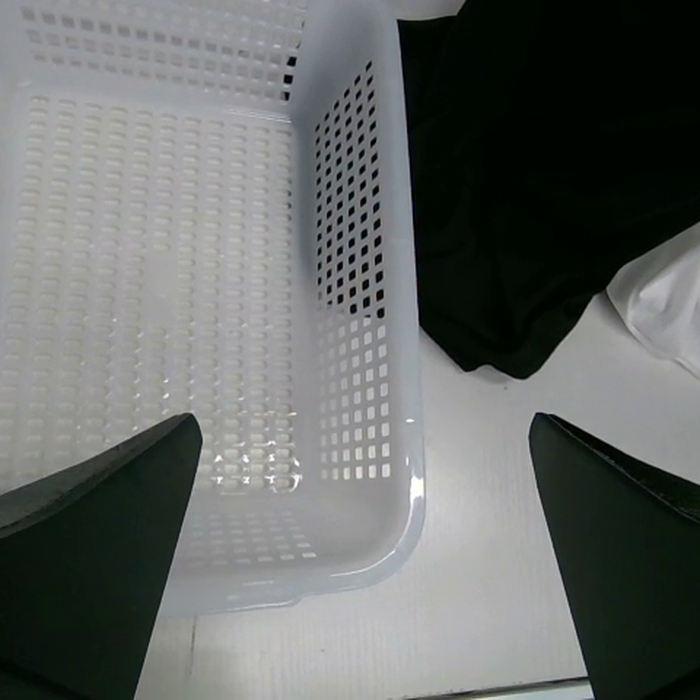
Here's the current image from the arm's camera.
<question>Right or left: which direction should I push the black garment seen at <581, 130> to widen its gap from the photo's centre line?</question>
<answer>right</answer>
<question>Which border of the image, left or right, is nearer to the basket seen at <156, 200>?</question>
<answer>left</answer>
